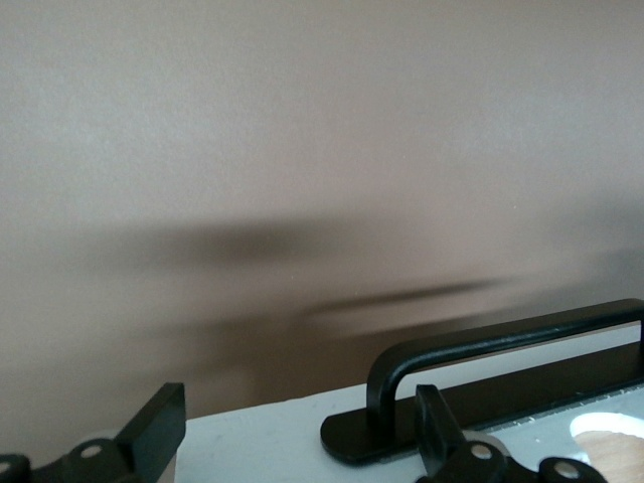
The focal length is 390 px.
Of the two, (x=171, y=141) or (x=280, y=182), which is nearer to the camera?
(x=171, y=141)

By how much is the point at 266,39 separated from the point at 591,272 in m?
0.378

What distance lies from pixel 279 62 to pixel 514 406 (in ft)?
0.804

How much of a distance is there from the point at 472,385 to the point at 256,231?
0.168 meters

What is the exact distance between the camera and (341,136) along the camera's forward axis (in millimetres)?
285

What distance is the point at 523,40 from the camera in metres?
0.322

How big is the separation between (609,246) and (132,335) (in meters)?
0.448

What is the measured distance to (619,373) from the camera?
19.9cm

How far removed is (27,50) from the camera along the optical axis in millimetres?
217

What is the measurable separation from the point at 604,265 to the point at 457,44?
274mm

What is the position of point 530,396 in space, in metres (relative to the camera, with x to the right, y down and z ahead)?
(0.098, 0.072, 0.185)

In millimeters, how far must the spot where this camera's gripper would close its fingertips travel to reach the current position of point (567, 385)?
133

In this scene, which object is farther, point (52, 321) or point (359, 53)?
point (359, 53)

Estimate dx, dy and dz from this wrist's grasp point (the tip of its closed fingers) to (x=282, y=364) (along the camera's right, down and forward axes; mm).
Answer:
(-23, 30, 137)

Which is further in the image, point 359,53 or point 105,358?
point 359,53

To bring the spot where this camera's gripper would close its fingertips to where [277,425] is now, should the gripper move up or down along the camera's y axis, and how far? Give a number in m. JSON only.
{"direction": "down", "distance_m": 0.021}

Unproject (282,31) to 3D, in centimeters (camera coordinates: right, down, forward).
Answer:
(-2.9, -14.3, 25.9)

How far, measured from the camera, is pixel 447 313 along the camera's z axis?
34.4 cm

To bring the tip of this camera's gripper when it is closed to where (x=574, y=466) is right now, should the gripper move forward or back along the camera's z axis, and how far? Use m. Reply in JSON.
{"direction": "back", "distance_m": 0.071}

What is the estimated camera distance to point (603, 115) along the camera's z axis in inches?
14.34

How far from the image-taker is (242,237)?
10.81 inches

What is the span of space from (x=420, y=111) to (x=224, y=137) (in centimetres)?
15.0

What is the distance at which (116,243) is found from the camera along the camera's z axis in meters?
0.248

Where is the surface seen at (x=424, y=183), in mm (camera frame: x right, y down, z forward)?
(80, -50, 314)

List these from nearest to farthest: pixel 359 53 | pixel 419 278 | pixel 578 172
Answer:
pixel 359 53, pixel 419 278, pixel 578 172

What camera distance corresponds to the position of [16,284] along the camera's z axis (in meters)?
0.234

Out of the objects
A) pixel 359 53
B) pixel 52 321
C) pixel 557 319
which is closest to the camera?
pixel 557 319
